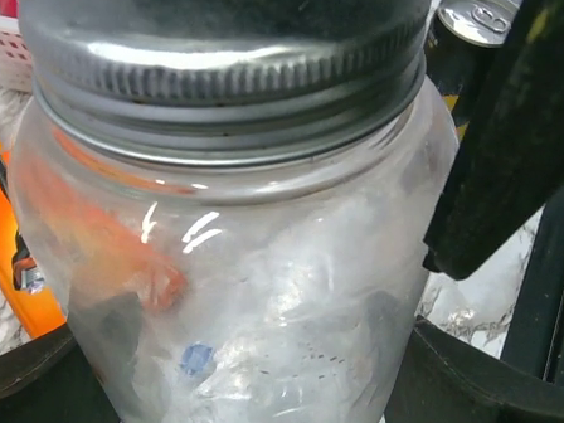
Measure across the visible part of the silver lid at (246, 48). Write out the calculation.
Real size ≈ 4.6 cm
Opposite edges: (30, 48), (421, 48)
Size in the image = 421 − 30 = 391 px
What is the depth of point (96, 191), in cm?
6.1
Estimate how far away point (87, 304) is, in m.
0.072
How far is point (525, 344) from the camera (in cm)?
35.6
